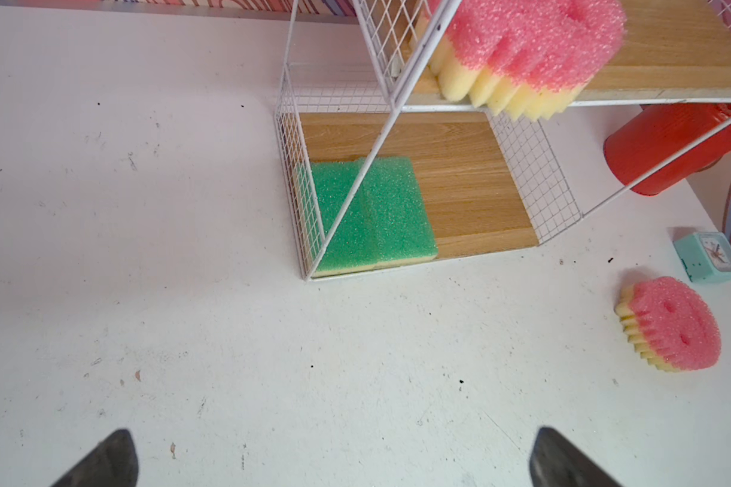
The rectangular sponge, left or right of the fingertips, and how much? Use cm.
Right by 5.3 cm

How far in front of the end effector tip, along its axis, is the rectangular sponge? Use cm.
30.1 cm

